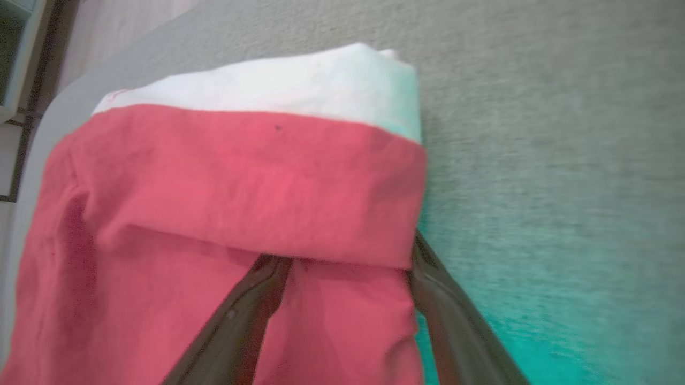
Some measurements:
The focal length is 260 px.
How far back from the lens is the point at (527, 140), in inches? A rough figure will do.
About 3 in
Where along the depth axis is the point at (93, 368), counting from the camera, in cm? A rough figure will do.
About 12 cm
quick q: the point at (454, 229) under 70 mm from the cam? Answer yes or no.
No
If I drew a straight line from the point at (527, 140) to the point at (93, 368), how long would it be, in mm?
About 207 mm
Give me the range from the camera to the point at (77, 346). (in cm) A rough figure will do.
About 12 cm
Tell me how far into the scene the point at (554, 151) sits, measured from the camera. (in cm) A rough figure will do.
About 8 cm
